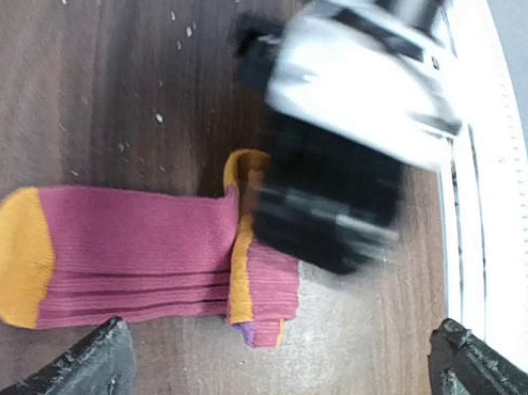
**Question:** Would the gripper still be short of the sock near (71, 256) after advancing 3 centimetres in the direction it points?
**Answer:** yes

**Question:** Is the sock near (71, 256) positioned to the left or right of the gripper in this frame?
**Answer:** left

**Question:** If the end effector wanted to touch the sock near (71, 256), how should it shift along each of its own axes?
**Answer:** 10.7 centimetres to the left / 2.4 centimetres down / 5.9 centimetres forward

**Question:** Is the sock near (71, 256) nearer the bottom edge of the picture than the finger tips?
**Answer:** no

